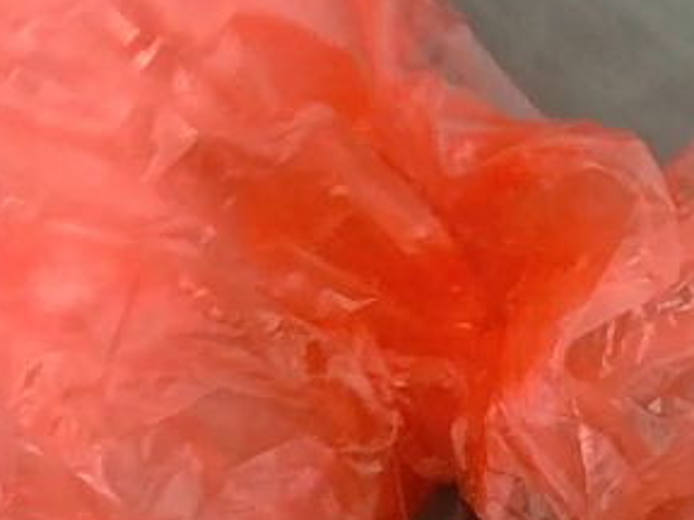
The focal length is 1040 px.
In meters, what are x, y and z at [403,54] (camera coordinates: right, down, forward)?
(0.008, -0.028, 0.145)

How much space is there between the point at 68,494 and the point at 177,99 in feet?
0.17

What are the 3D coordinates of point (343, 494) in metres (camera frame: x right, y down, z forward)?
(0.000, 0.029, 0.127)

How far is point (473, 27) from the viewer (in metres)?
0.16

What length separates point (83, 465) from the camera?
13.3 cm

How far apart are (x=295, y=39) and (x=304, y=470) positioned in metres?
0.06

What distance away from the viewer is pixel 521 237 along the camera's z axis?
0.440 feet

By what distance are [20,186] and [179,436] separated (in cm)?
3.9

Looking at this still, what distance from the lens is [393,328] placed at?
13.3cm

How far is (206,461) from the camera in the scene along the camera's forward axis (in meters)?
0.13

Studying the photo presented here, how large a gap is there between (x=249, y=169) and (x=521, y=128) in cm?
3.6

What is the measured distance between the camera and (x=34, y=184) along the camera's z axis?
143 mm

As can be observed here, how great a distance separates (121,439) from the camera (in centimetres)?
13.3

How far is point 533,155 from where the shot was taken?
0.436ft

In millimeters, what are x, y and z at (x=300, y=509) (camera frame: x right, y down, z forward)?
(-5, 30, 127)

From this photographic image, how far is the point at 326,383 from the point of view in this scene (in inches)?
5.14

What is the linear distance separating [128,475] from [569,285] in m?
0.06
